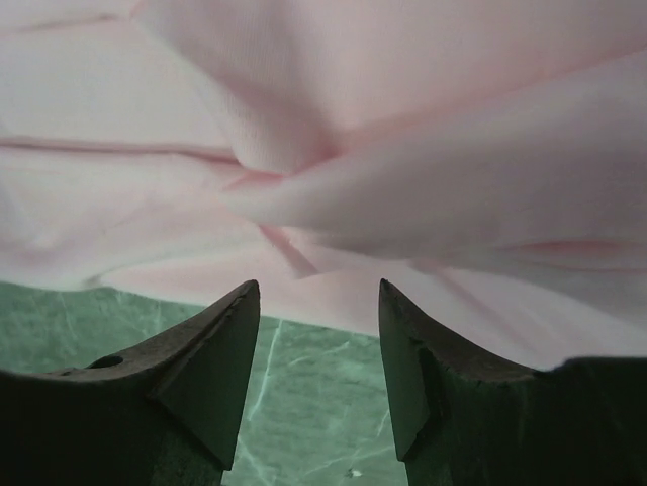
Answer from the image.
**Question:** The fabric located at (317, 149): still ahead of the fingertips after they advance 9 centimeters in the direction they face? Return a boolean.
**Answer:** false

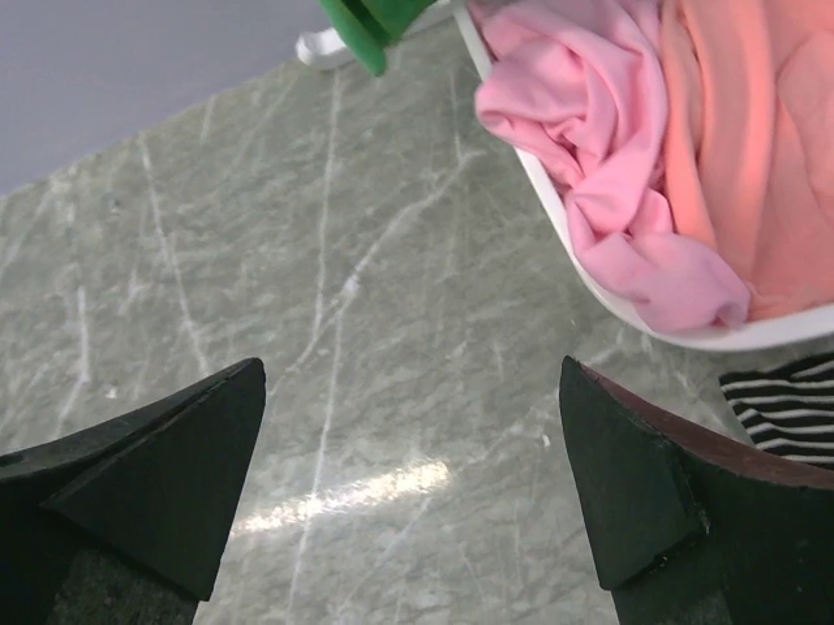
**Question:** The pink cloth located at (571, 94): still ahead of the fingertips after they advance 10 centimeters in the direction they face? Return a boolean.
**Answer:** true

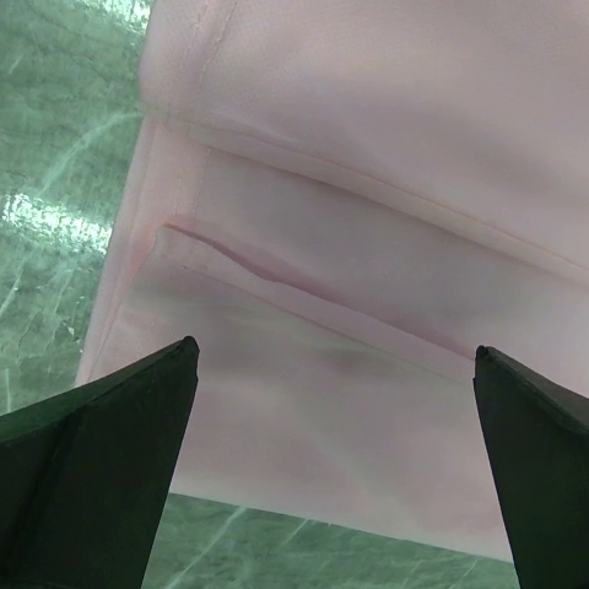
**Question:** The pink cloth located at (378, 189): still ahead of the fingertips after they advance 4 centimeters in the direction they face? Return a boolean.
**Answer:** true

